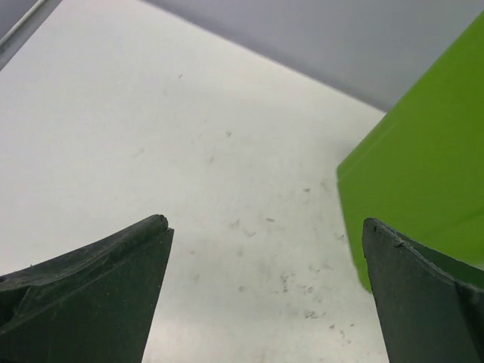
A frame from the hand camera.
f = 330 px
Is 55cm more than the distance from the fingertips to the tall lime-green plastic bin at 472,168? Yes.
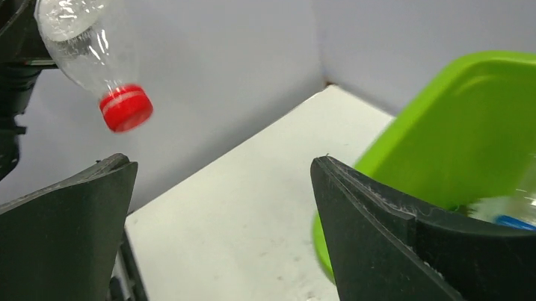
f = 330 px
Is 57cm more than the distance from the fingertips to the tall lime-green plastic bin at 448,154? Yes.
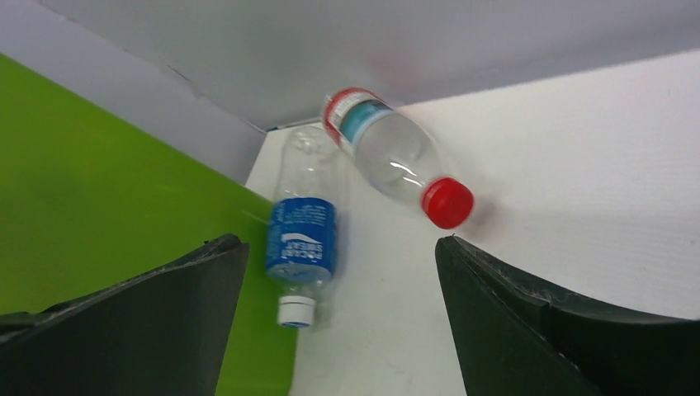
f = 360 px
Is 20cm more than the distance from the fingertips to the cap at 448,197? Yes.
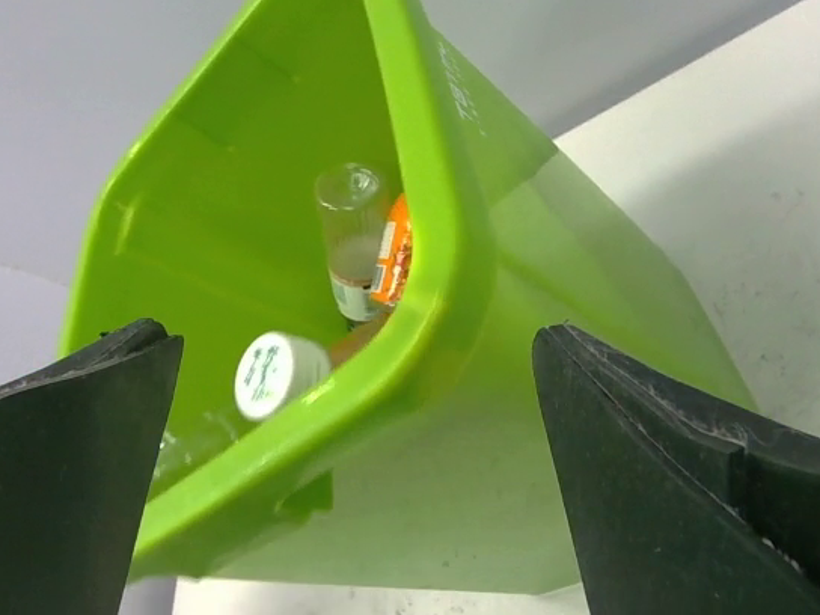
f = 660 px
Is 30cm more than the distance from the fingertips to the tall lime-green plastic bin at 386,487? Yes.
